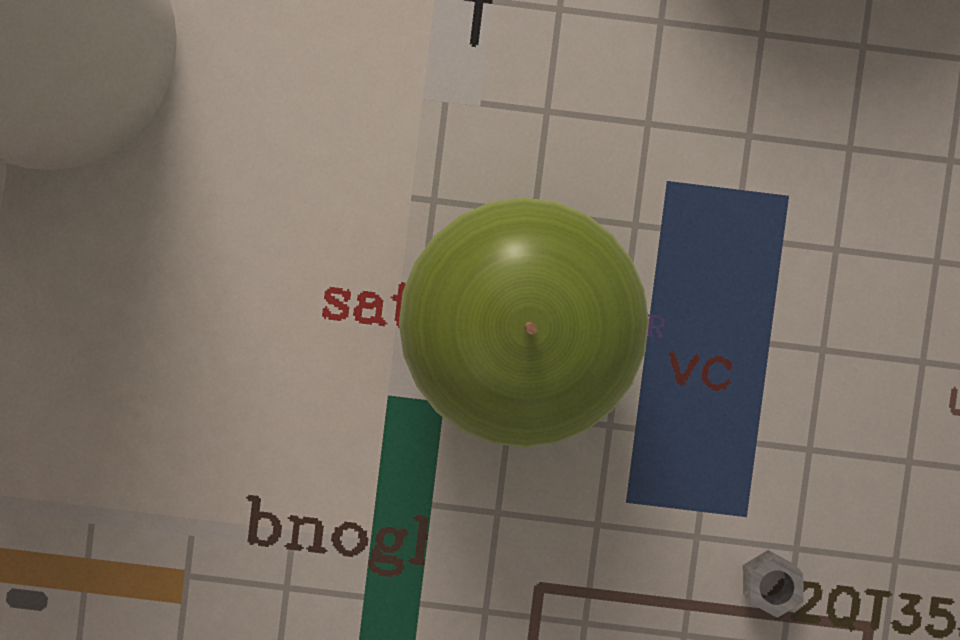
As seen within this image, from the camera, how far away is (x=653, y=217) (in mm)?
283

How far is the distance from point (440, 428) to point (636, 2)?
145 mm

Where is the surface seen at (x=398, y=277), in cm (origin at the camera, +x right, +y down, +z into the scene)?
(-2.5, -1.3, 28.3)

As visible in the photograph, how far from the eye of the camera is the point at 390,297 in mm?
283

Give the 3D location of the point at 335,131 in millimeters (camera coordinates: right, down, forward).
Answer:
(-45, -58, 282)

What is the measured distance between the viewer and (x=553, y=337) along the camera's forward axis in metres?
0.22

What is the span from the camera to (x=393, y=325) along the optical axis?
28.4 centimetres

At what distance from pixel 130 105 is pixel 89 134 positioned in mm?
14

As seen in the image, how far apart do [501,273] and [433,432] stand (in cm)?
8.0

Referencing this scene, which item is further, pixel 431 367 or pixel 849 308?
pixel 849 308

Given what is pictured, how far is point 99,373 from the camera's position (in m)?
0.28

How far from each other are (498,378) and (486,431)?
0.02 meters

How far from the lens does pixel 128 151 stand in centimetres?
28.2

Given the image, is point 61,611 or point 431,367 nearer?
point 431,367

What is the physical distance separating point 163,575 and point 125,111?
142 mm

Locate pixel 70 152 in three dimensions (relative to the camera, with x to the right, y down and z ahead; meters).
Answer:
(-0.119, -0.048, 0.264)

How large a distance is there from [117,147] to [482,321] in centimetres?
13.7

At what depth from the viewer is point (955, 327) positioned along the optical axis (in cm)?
28.4

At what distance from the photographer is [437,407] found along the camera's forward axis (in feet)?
0.79

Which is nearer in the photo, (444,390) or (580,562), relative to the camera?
(444,390)

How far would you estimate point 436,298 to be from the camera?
0.750ft
